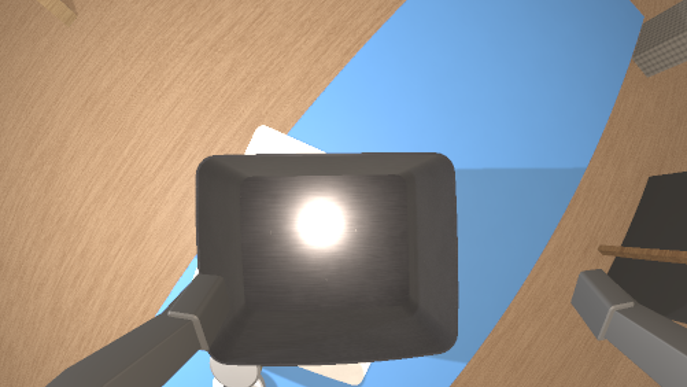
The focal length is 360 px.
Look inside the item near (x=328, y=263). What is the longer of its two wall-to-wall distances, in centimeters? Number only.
27
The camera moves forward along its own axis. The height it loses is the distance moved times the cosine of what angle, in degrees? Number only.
5
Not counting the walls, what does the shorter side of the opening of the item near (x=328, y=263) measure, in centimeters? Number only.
22
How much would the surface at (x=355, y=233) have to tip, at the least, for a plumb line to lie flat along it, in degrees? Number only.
90
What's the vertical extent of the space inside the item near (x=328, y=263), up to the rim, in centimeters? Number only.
21
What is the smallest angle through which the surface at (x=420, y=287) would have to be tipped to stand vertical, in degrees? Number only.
0
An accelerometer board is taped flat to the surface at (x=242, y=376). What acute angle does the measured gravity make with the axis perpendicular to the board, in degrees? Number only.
0
